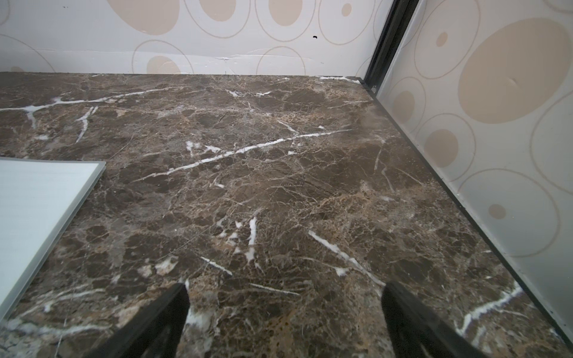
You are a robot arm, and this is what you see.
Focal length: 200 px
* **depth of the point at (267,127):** 283 mm
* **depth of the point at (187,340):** 135 mm
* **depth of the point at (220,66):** 390 mm
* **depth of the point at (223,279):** 159 mm
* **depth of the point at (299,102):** 330 mm
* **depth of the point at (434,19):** 324 mm
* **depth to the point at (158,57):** 363 mm
